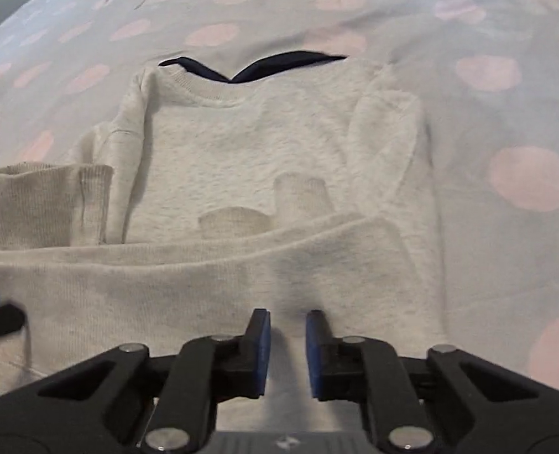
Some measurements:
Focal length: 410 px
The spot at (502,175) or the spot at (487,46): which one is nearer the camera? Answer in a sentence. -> I'd say the spot at (502,175).
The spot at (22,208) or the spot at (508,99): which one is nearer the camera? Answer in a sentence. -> I'd say the spot at (22,208).
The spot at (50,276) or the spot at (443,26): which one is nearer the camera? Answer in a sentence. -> I'd say the spot at (50,276).
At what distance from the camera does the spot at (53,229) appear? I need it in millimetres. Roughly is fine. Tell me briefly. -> About 205 mm.
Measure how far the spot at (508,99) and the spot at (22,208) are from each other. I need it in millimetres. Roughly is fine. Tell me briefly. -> Close to 384 mm.
